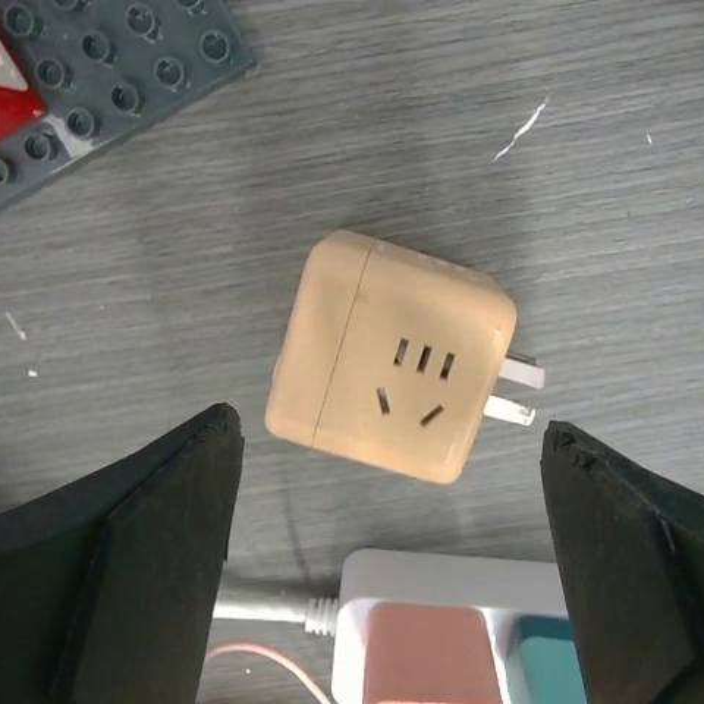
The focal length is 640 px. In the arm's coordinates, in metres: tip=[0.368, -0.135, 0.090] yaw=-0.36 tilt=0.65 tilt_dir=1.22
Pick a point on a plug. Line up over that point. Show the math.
Plug: pixel (393, 360)
Going straight down, the gripper lands at: (392, 405)
Gap right in the image ≈ 0.001 m
Gap up in the image ≈ 0.012 m
Image right, in the arm's axes = (cos(yaw), sin(yaw)) = (cos(-0.36), sin(-0.36)) = (0.936, -0.352)
Image up, in the arm's axes = (-sin(yaw), cos(yaw)) = (0.352, 0.936)
Move = gap right * image right + gap up * image up = 0.001 * (0.936, -0.352) + 0.012 * (0.352, 0.936) = (0.005, 0.011) m
Target = tip + move = (0.368, -0.135) + (0.005, 0.011) = (0.373, -0.124) m
Distance to move = sqrt(0.005^2 + 0.011^2) = 0.012 m
Lined up already (within 0.02 m)? 0.012 < 0.02, so yes
